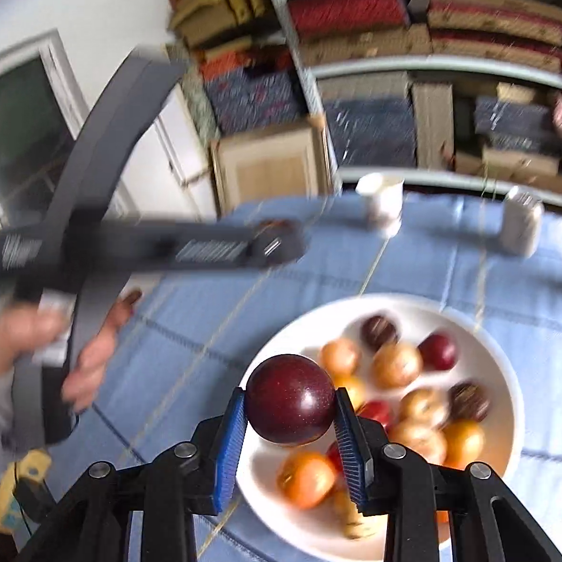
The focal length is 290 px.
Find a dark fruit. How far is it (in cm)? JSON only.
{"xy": [290, 408], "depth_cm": 10.5}
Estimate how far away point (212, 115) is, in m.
1.30
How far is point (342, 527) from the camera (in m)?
0.16
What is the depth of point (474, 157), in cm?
90.4
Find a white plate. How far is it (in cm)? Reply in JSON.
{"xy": [314, 530], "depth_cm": 18.3}
